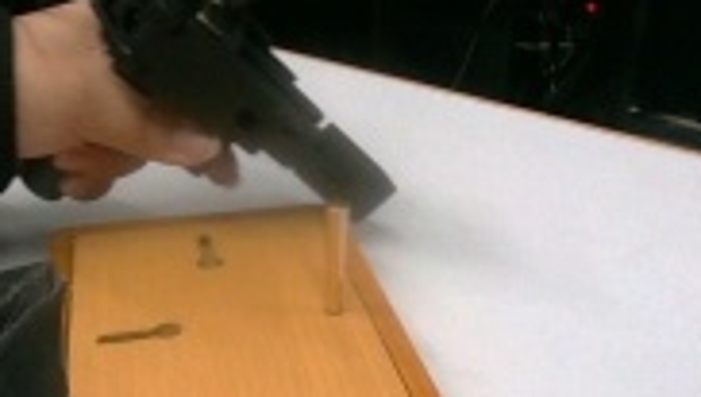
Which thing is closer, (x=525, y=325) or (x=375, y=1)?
(x=525, y=325)

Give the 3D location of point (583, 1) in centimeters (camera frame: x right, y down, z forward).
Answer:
(60.1, -50.5, 226.3)

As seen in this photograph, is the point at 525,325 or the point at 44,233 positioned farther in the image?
the point at 44,233

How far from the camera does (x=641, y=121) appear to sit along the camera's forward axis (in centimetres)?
196.9

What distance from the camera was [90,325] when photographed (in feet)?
0.946

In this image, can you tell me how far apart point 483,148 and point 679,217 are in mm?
120

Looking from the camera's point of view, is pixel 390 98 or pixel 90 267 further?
pixel 390 98

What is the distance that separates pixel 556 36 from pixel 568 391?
202.5 cm

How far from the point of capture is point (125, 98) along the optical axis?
31.2cm

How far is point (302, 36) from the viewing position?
152.5 centimetres

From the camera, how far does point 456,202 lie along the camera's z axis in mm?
423

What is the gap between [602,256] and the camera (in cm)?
37.5

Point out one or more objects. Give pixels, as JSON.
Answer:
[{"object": "upright peg", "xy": [333, 260]}]

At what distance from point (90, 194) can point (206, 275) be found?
7.1 centimetres

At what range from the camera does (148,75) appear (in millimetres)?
301

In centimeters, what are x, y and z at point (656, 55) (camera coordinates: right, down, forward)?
(65.6, -30.2, 187.1)

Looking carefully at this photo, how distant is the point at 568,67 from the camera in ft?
7.165

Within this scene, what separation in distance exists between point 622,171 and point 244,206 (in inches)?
8.09
